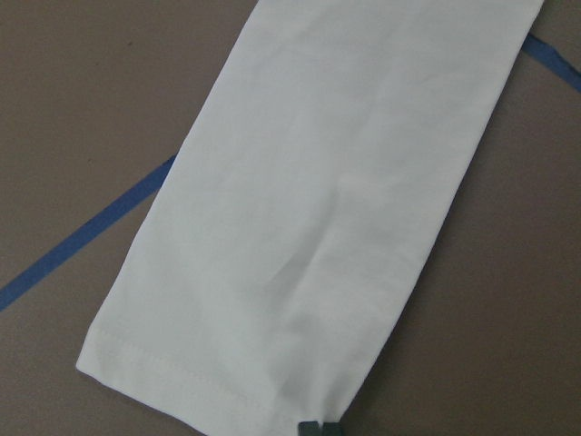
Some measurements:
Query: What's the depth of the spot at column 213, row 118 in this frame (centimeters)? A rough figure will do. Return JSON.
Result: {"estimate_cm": 21}
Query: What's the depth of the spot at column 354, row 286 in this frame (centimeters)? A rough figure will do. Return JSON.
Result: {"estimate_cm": 17}
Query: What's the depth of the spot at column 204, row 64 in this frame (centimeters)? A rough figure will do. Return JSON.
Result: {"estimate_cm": 22}
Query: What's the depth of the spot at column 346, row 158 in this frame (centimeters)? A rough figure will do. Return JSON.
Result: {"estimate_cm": 19}
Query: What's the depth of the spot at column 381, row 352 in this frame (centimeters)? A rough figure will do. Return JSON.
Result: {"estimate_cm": 17}
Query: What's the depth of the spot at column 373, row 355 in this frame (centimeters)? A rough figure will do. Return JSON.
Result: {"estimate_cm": 16}
